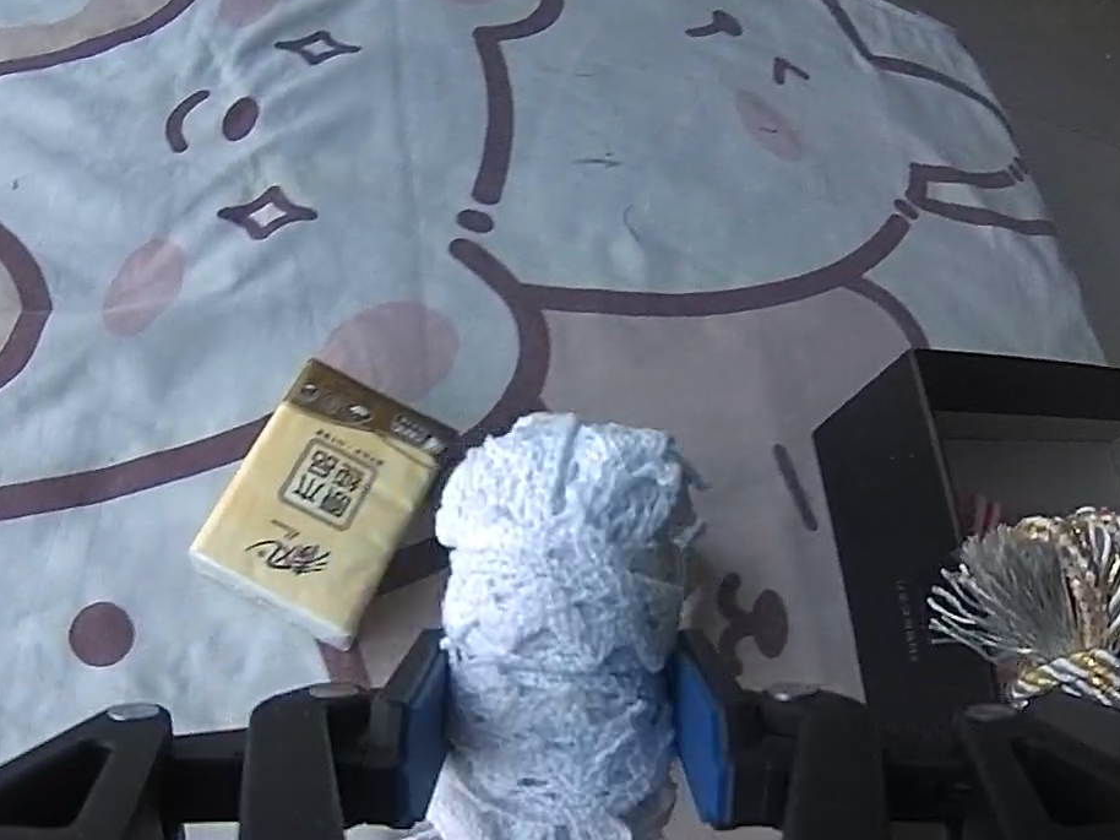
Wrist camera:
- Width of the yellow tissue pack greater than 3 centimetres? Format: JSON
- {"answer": true}
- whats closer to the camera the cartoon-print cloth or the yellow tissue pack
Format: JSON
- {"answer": "yellow tissue pack"}
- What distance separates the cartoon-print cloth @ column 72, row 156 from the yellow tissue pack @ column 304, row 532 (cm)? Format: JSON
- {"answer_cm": 19.6}
